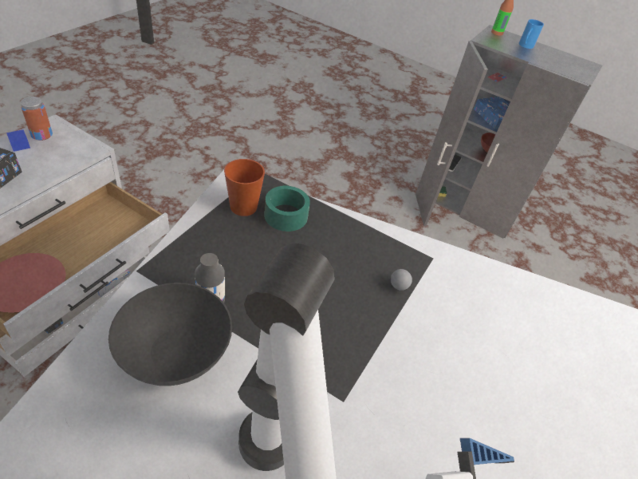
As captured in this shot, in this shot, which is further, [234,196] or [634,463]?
[234,196]

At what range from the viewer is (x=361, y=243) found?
1.094 m

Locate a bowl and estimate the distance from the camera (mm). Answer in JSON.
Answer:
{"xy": [170, 334], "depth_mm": 872}

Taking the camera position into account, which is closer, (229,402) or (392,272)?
(229,402)

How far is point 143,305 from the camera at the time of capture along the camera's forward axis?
85.9 cm

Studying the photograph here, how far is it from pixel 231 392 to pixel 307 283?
1.401 ft

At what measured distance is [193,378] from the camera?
75.6 cm

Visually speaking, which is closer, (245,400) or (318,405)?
(318,405)

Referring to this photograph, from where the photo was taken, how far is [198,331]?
2.885 ft

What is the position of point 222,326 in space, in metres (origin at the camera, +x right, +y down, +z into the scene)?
(-0.167, 0.151, 0.855)

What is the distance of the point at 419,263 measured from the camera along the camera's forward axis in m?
1.074

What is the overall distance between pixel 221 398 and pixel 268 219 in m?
0.418

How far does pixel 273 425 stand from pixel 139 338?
0.316 m

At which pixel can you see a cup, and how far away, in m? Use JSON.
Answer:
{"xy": [244, 191], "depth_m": 1.043}

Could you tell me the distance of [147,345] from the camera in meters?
0.849

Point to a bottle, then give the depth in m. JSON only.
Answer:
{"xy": [210, 275], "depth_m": 0.862}

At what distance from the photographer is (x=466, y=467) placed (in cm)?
56.9

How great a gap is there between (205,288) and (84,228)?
1.127 meters

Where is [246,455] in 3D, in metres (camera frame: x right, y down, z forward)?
(-0.106, 0.313, 0.720)

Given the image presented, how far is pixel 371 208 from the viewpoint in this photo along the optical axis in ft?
8.510
